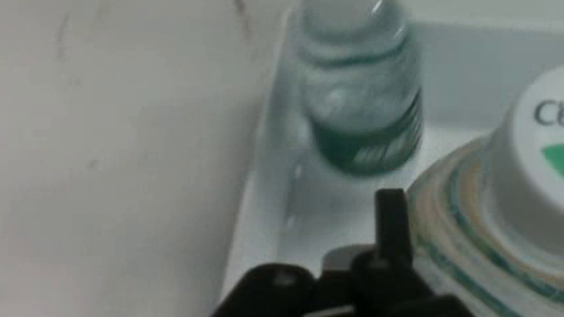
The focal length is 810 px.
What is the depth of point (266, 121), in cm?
39.5
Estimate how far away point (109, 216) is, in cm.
45.5
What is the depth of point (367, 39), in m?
0.324
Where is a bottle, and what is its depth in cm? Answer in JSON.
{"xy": [356, 43], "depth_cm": 32.4}
